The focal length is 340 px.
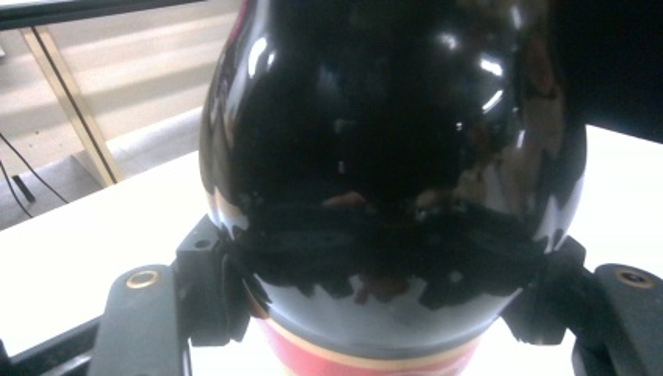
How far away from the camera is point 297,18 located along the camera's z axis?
0.172 ft

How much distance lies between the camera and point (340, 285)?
0.212 feet

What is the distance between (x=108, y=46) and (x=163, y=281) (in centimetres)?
140.0

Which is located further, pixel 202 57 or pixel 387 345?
pixel 202 57

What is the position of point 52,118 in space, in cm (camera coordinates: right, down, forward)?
(-92.8, -23.2, 111.7)

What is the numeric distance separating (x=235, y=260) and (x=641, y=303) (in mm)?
79

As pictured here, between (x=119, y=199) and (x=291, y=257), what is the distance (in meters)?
0.334

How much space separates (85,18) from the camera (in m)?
0.764

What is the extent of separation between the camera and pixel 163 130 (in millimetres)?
1855

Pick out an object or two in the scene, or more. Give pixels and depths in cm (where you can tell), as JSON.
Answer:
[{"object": "bottle", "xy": [391, 141], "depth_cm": 5.2}, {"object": "red label band", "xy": [352, 361]}]

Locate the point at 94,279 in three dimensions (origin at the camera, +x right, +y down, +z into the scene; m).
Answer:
(-0.165, 0.063, 0.234)

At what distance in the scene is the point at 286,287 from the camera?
0.070m

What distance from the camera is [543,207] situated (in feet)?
0.197

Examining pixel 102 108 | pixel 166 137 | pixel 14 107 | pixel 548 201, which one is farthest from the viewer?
pixel 166 137

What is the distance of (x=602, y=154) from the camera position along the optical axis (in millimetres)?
342

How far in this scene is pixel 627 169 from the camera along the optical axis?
319mm

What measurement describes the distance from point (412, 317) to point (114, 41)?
143.7 centimetres

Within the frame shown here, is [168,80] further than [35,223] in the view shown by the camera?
Yes
